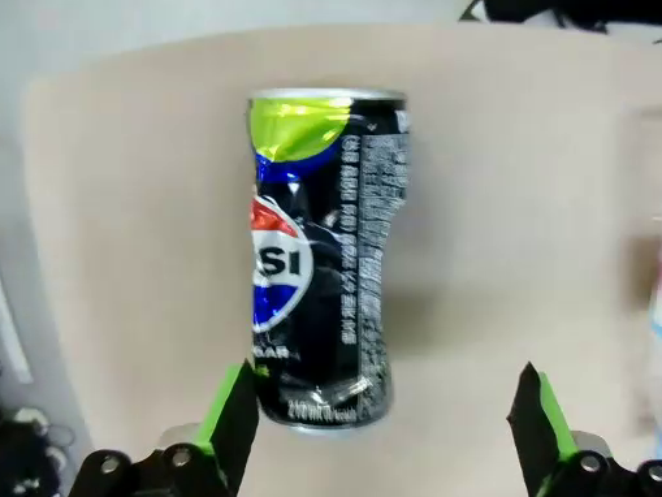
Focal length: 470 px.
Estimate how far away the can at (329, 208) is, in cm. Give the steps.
Real size ≈ 10.3 cm
Edge pixels: (329, 89), (329, 428)
Size in the image = 428 - 89 = 339 px
Depth = focal length · real size / size in the image = 470 · 10.3 / 339 = 14.3 cm
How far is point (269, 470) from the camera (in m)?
0.20
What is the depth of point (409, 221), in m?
0.18
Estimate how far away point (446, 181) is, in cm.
17.9
